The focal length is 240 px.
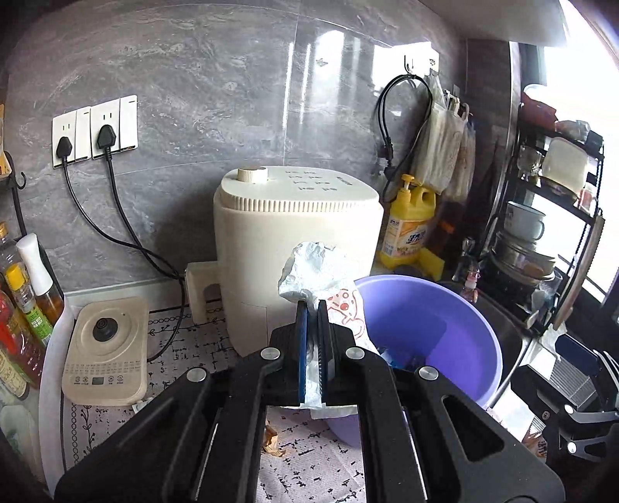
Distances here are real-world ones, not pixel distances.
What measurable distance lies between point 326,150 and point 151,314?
0.476 metres

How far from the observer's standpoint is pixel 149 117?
270 mm

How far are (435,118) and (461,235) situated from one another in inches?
13.84

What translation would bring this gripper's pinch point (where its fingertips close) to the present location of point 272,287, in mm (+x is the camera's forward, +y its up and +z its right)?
(116, -7, -38)

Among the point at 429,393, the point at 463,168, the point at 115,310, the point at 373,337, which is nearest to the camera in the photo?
the point at 429,393

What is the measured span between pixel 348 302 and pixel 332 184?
192 mm

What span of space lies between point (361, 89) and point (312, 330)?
0.487 m

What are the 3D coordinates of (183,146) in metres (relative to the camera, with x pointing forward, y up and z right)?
(0.323, 0.164, -0.203)

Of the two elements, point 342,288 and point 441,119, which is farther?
point 441,119

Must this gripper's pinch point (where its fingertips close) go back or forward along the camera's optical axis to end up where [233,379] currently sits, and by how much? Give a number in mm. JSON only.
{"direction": "back", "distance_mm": 66}

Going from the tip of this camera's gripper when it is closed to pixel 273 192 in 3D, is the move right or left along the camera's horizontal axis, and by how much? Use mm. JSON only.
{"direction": "left", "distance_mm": 35}

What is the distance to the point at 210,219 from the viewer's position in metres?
0.404

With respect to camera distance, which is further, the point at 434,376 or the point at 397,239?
the point at 397,239

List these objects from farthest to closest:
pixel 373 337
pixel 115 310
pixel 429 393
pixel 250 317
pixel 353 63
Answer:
pixel 353 63 > pixel 115 310 > pixel 373 337 > pixel 250 317 > pixel 429 393

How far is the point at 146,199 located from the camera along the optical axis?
1.081 ft

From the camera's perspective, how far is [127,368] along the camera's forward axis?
24.1cm

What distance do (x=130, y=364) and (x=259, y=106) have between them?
0.464 metres

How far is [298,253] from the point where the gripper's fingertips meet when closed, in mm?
32

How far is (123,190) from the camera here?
0.988 feet

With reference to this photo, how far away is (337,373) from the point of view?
0.237 feet

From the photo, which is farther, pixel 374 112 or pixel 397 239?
pixel 397 239

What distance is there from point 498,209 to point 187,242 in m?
0.814

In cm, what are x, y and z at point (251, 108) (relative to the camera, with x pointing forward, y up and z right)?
(34.4, 23.5, -9.7)

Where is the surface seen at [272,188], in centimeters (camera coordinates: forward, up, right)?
(24.7, 6.3, -3.9)

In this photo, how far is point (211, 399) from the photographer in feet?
0.200

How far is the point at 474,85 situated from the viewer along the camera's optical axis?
1.616 feet

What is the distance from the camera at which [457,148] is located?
1.605 feet
